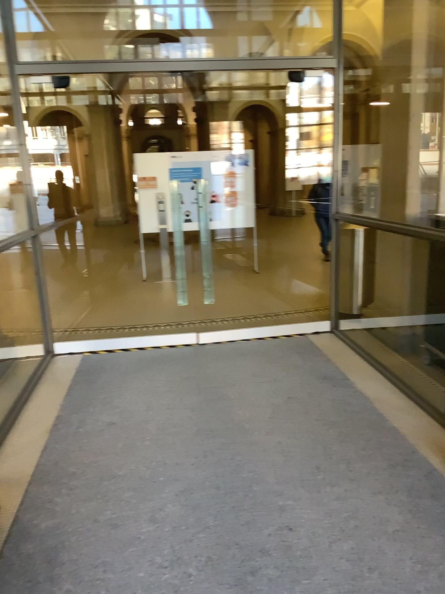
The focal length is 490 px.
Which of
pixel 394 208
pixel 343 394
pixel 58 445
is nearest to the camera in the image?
pixel 58 445

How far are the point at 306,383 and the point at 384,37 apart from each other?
2.89 m

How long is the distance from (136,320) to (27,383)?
1.33 meters

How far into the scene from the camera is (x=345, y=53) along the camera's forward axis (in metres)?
4.35

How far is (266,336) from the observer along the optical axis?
467 centimetres

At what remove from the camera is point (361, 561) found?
1964 millimetres

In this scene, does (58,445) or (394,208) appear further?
(394,208)

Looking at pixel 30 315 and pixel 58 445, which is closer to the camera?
pixel 58 445

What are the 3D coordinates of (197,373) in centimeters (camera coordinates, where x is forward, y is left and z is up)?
(393, 20, -66)

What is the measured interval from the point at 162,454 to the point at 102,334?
7.02 feet

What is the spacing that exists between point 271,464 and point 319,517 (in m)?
0.48

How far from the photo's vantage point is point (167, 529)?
219 cm

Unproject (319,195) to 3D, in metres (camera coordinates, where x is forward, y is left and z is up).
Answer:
(4.75, -0.95, 0.92)

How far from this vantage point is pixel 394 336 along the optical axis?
440cm

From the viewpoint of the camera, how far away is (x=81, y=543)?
2.13 metres

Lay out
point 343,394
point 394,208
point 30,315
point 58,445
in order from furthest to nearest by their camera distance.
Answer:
point 30,315 → point 394,208 → point 343,394 → point 58,445

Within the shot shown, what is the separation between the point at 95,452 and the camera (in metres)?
2.83

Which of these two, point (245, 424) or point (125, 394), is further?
point (125, 394)

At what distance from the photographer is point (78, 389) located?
3682mm

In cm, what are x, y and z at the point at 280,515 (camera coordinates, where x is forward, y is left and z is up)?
(225, -27, -103)

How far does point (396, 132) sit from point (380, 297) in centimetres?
141

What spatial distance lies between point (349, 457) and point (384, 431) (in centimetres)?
36

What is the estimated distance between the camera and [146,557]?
205 centimetres
